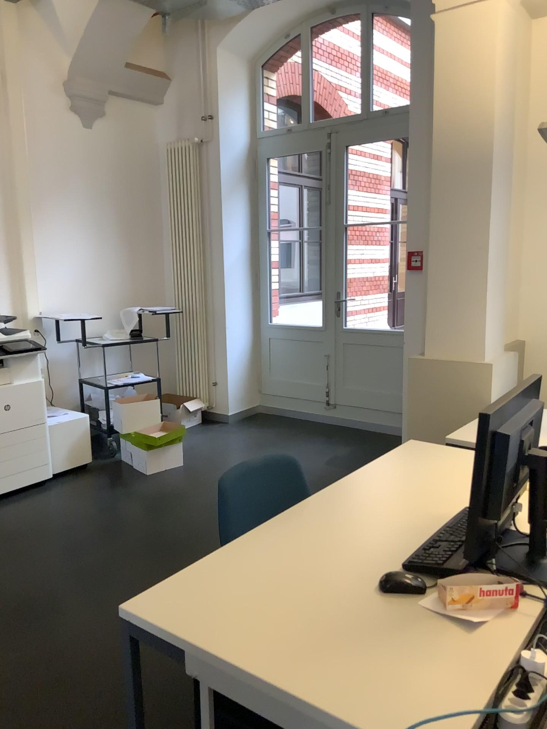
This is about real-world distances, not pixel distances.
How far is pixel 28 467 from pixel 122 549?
1.28m

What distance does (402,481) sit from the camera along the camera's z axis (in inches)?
85.0

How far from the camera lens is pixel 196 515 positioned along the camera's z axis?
3.69 metres

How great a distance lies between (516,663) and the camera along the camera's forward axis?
1.19 m

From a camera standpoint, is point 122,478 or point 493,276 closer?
point 493,276

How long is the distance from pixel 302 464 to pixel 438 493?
8.85 feet

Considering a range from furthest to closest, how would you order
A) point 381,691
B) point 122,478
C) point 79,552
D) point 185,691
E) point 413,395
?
point 122,478
point 413,395
point 79,552
point 185,691
point 381,691

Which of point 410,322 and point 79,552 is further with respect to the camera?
point 410,322

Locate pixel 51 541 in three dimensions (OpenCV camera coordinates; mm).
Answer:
(-1218, 1018, 3340)

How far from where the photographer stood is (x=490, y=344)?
3449 mm

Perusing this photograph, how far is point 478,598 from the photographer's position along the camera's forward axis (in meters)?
1.38

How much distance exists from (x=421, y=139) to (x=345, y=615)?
3.65m

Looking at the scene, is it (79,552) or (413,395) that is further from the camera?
(413,395)

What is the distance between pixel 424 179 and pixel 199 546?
2.82 metres

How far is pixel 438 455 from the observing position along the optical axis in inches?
94.9

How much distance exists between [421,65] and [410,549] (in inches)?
145

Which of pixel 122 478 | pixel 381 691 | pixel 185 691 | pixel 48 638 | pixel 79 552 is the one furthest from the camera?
pixel 122 478

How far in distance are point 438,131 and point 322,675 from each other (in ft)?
9.32

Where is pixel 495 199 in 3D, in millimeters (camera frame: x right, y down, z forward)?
(1237, -870, 3355)

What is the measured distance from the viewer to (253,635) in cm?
129

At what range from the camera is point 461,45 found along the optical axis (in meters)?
3.14

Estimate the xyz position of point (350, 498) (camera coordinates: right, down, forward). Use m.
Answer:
(0.26, 0.47, 2.03)

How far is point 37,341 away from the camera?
13.5 feet
